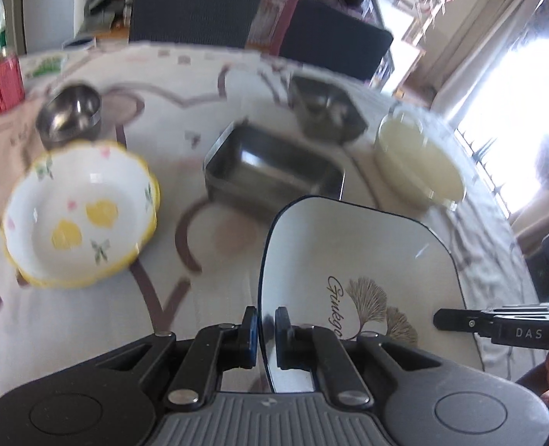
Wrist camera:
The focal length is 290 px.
**How far does the steel square dish at (327, 109) lie from the point of view of this shot (m)? Reply in plain English.**
The range from the camera to the steel square dish at (327, 109) is 0.473 m.

**Distance from the steel square dish at (327, 109) to the round steel bowl at (70, 115) (m)? Reply in plain English.**
Between the round steel bowl at (70, 115) and the steel square dish at (327, 109), the distance is 0.405 m.

**Identify the one closer to the camera: the round steel bowl at (70, 115) or the white square plate at (358, 258). Reply in plain English.**
Measured from the camera, the closer of the round steel bowl at (70, 115) and the white square plate at (358, 258) is the white square plate.

**How far back from the lens is the steel rectangular tray at (273, 169) (m)? Reply in plain English.**
Looking through the camera, the steel rectangular tray at (273, 169) is about 0.346 m away.

**So how far is the white square plate at (358, 258) from the steel rectangular tray at (273, 169) (m)? Reply in plain English.**
The estimated distance from the steel rectangular tray at (273, 169) to the white square plate at (358, 258) is 0.178 m.

**Determine the distance from the surface at (290, 32) to the surface at (98, 296). Answer in m. Reply in plain English.**
A straight line from the surface at (290, 32) to the surface at (98, 296) would be 1.027 m long.

